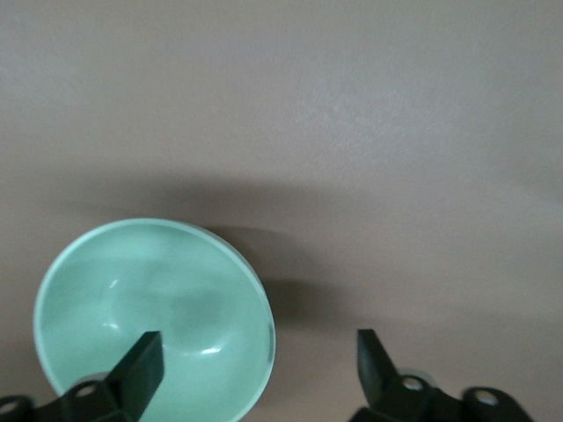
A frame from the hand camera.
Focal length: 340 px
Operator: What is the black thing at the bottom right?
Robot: A gripper finger
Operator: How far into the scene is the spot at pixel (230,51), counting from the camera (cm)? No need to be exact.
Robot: The camera is separated from the spot at pixel (230,51) by 21 cm.
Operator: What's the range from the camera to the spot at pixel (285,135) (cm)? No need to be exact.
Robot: The spot at pixel (285,135) has a depth from the camera of 22 cm.
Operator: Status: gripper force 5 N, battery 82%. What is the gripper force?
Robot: The gripper force is 5 N.
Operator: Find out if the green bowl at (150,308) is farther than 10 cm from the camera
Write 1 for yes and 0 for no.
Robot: 1
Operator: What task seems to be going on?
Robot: The gripper seems to be reaching to grasp the rounded dish by its rim.
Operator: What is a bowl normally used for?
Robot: A bowl is normally used for holding or serving food.
